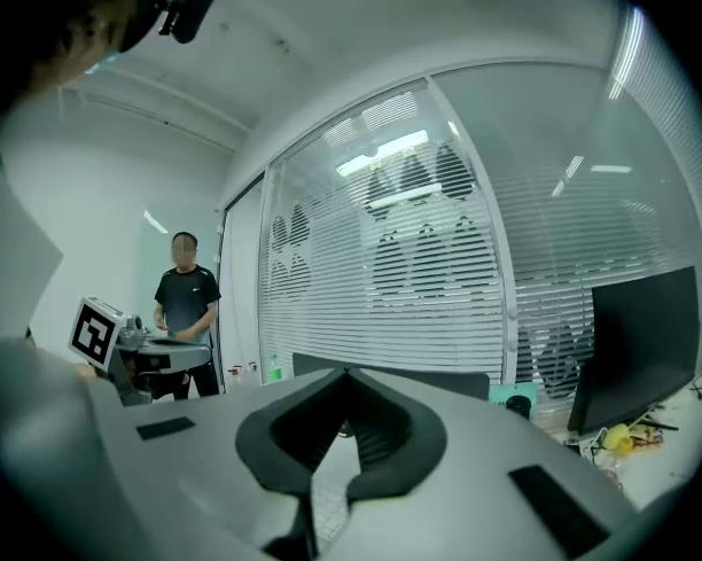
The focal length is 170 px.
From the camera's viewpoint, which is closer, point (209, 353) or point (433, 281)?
point (209, 353)

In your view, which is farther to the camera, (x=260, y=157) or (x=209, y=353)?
(x=260, y=157)

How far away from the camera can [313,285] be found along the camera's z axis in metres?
0.84

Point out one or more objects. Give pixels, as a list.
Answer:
- person (187, 309)

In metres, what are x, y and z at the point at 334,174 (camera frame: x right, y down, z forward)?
(-0.088, -0.553, 0.820)

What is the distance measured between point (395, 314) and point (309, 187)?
82.7cm

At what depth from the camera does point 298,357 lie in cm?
74.8

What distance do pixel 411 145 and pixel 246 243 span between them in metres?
1.31

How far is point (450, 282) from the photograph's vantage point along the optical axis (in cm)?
52.4

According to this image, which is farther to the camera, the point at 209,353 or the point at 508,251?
the point at 508,251

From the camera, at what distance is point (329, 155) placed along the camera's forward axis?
33.25 inches

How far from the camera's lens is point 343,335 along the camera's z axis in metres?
0.72

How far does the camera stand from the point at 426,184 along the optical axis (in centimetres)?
58.5

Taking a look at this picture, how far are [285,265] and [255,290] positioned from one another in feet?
0.90

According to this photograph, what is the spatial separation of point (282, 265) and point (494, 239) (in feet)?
3.28

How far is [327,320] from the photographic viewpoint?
77.4 centimetres

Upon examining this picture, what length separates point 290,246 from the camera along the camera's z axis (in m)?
0.95

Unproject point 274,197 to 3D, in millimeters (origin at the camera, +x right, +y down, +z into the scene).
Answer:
(-526, -568, 1068)
